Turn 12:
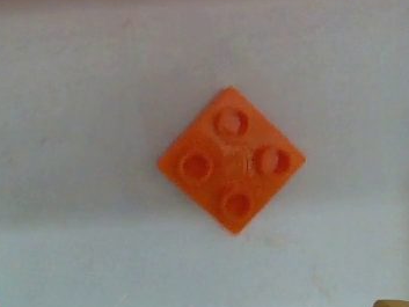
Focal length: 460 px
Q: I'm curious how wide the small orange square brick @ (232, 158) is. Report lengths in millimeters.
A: 32
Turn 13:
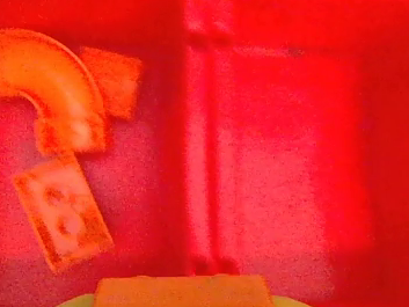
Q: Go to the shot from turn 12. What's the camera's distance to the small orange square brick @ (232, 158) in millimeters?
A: 129
